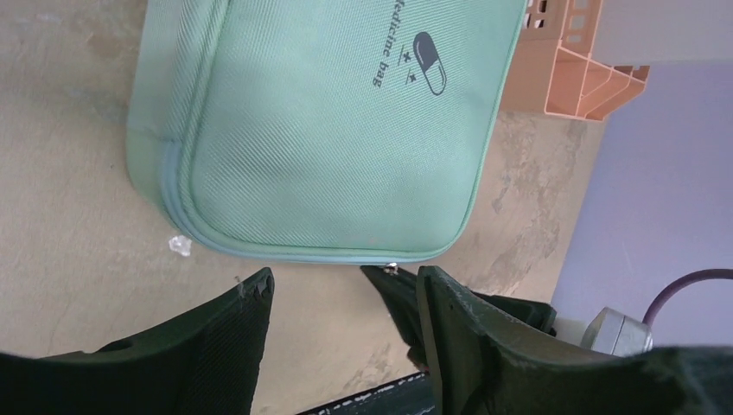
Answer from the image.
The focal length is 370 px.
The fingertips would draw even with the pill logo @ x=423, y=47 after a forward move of 14 centimeters.
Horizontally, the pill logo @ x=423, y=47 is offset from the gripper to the right.
